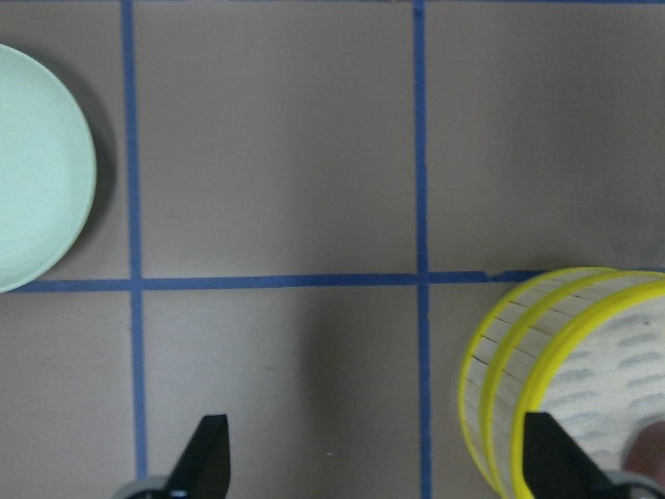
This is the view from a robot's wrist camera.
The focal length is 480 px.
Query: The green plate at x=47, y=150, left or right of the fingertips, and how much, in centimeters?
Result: left 25.2
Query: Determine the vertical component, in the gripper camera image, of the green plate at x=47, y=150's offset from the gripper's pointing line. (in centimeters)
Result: up 11.6
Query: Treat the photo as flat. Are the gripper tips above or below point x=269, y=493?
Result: above
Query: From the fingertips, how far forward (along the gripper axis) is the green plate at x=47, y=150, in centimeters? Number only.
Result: 25.1
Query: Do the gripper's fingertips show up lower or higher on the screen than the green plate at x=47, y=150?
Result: lower
